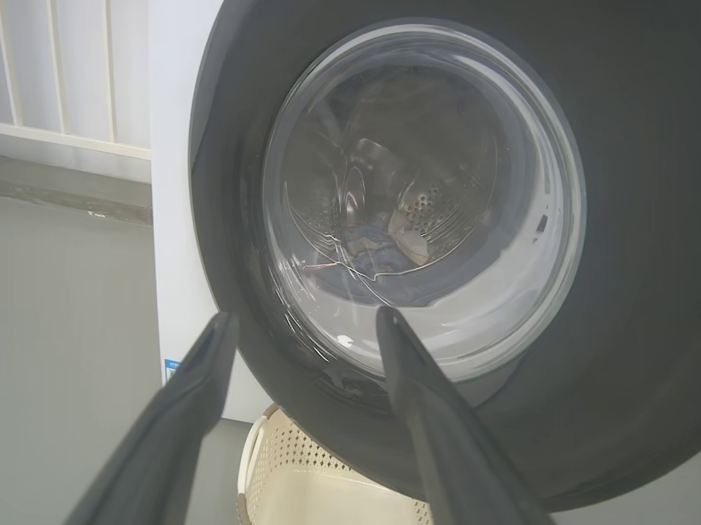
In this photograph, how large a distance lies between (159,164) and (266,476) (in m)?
0.471

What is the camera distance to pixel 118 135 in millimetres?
1186

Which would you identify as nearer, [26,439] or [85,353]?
[26,439]

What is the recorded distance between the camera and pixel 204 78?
0.348 metres

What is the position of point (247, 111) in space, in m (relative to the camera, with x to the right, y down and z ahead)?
(-0.107, -0.157, 0.367)

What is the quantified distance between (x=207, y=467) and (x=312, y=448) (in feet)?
0.557

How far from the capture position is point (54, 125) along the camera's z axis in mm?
1157

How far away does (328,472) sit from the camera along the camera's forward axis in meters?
0.573

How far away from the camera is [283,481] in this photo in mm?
545

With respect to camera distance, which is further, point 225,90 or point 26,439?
point 26,439

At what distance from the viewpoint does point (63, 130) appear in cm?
116.6

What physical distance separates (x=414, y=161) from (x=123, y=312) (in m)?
0.763

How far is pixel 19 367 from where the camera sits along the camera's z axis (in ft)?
1.970

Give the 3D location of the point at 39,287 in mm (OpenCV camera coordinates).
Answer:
(-782, 62, 813)

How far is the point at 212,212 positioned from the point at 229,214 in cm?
1.9

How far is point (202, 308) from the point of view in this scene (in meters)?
0.491

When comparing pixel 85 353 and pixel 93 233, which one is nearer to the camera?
pixel 85 353
